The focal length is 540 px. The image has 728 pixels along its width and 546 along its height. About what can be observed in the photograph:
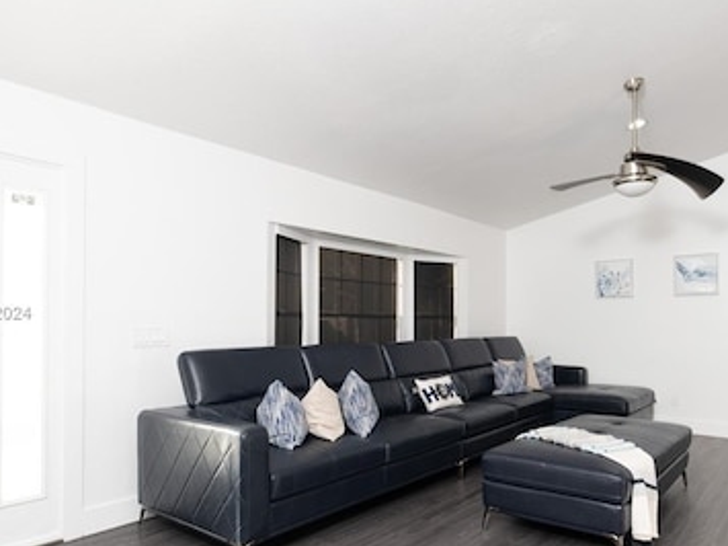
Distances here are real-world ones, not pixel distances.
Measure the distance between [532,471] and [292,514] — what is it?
4.38 feet

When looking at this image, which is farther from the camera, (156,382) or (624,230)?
(624,230)

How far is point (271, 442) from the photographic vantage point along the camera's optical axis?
10.6 feet

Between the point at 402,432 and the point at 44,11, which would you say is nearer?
the point at 44,11

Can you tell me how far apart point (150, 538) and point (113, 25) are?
8.82 ft

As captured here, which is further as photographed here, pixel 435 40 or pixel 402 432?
pixel 402 432

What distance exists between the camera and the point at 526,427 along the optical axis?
4905 mm

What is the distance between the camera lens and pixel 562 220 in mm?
6617

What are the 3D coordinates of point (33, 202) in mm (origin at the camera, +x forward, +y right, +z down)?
(3248, -1785, -368)

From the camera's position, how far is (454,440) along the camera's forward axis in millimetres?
3984

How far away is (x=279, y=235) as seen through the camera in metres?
4.51

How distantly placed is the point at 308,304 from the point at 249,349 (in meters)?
1.18

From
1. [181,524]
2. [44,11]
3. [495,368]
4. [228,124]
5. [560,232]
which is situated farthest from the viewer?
[560,232]

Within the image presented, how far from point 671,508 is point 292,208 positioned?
11.5 feet

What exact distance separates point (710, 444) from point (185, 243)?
199 inches

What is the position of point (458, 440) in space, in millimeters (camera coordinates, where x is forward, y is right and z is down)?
(4034, 746, 1303)

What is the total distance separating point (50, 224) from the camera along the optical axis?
129 inches

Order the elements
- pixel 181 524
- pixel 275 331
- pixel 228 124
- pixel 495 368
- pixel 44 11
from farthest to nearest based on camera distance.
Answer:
pixel 495 368 > pixel 275 331 > pixel 228 124 > pixel 181 524 > pixel 44 11

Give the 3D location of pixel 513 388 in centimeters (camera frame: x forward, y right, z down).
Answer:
(533, 156, 120)

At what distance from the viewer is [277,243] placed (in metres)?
4.54

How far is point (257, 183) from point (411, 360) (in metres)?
1.98

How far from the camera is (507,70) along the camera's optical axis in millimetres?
3414

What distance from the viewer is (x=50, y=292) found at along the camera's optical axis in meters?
3.24
